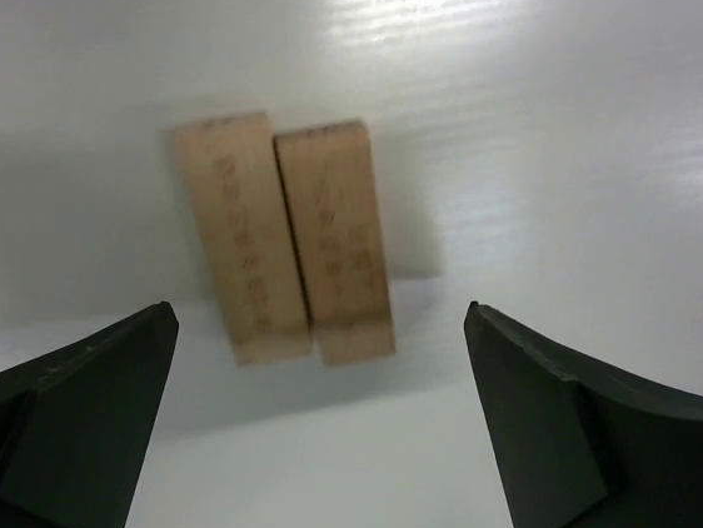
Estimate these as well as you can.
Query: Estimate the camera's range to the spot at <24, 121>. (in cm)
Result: It's about 12.6 cm away.
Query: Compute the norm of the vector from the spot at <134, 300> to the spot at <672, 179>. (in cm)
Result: I'd say 17.9 cm.
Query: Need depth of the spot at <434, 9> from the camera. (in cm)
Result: 12.9 cm from the camera.
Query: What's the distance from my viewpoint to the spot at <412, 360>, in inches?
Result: The depth is 7.1 in.
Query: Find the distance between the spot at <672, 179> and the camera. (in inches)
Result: Maybe 6.4 in.
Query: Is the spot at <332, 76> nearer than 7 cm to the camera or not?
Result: No.
